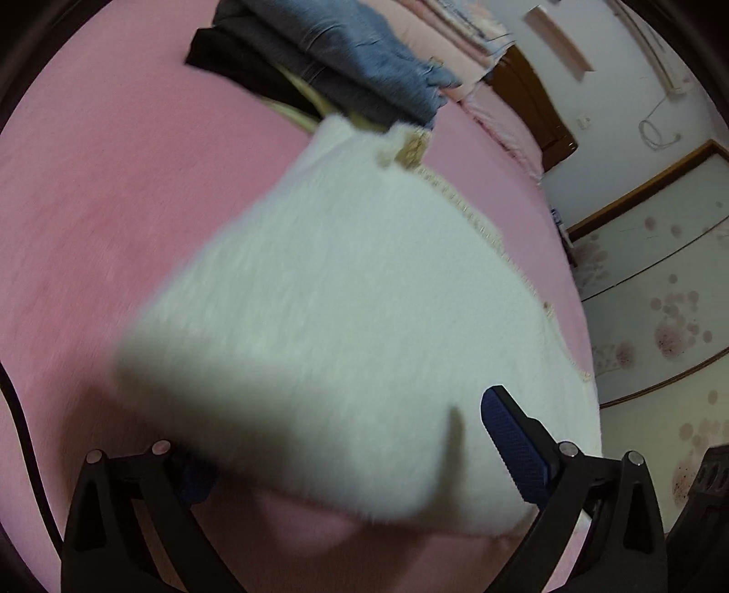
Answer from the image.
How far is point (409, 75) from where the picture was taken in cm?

16.5 centimetres.

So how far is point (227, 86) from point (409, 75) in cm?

I get 15.2 centimetres.

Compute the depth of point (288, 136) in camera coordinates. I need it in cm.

I'd say 17.8 centimetres.

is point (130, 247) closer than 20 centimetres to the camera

yes

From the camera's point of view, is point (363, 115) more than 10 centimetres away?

yes

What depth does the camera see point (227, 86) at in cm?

I'd say 16.1 centimetres.

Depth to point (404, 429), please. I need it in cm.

I'd estimate 11.6 centimetres.

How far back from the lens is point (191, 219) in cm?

Roughly 11.2 centimetres from the viewpoint.

